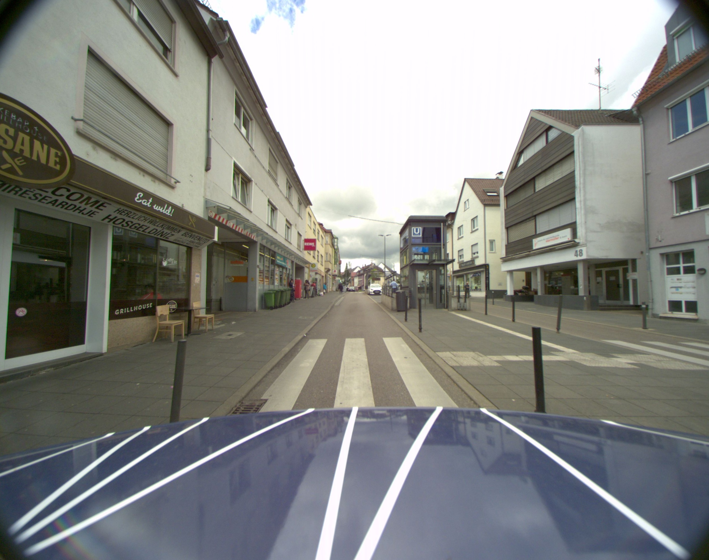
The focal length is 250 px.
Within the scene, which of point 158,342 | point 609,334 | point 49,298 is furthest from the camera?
point 609,334

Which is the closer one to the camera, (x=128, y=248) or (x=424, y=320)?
(x=128, y=248)

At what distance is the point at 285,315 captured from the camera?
11.9 m

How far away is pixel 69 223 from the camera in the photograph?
4.10 metres

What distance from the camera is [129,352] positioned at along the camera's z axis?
525cm

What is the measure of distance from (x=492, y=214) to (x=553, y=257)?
999cm

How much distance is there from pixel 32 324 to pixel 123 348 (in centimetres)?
141

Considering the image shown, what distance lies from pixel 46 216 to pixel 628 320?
18284mm

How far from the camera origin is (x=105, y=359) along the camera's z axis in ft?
15.5

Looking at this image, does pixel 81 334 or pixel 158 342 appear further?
pixel 158 342

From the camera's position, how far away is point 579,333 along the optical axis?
27.4 feet

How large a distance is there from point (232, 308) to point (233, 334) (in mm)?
4761

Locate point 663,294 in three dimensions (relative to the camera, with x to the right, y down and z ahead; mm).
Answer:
(12723, 505, 10292)

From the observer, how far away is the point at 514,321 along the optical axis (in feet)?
35.8

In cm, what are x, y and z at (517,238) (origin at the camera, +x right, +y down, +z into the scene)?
(1290, -355, 1982)

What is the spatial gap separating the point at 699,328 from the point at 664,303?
1614mm

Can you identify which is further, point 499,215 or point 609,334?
point 499,215

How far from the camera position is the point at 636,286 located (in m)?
13.5

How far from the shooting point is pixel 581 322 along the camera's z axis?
35.0 ft

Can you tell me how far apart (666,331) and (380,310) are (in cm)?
1088

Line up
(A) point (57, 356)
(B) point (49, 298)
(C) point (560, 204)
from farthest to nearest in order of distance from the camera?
1. (C) point (560, 204)
2. (B) point (49, 298)
3. (A) point (57, 356)

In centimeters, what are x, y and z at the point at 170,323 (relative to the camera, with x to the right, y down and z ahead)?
(-477, 105, 639)

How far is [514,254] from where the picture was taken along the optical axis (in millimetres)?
20088
